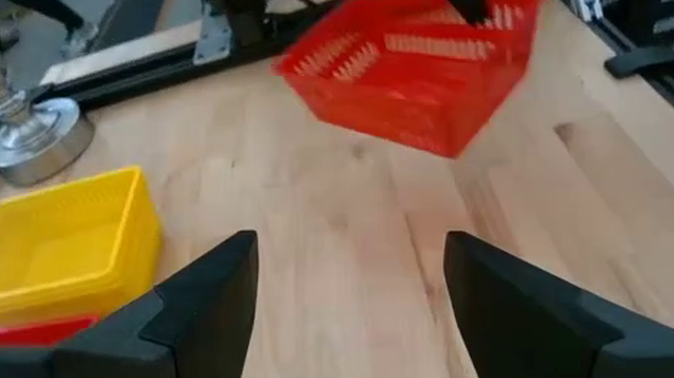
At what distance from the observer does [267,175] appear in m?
0.446

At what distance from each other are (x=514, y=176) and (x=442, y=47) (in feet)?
0.385

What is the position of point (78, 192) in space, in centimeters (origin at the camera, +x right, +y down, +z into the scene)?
(-23.0, 0.3, 39.7)

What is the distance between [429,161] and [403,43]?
104 mm

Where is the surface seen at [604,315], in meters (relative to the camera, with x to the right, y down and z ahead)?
(0.038, 0.018, 0.069)

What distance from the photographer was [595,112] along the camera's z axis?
1.320 ft

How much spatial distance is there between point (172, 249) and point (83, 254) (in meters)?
0.086

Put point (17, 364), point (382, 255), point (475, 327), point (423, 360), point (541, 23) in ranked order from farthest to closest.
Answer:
point (541, 23)
point (382, 255)
point (423, 360)
point (475, 327)
point (17, 364)

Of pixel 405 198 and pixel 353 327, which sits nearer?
pixel 353 327

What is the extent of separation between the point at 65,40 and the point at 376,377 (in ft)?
12.091

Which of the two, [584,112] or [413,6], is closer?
[413,6]

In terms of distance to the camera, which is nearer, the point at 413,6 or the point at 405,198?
the point at 413,6

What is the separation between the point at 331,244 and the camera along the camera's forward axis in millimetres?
374

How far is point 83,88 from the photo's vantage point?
2.100 ft

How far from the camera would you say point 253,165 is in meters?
0.462

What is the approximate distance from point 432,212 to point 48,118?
18.96 inches

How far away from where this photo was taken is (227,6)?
559mm

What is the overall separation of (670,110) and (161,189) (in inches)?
18.17

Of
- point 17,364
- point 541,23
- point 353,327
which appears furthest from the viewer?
point 541,23

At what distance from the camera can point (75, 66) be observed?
2.400 ft

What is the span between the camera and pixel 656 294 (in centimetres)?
29.2

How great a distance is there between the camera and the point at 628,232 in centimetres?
32.3

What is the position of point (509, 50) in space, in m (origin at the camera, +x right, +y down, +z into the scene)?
(0.099, -0.080, 0.270)
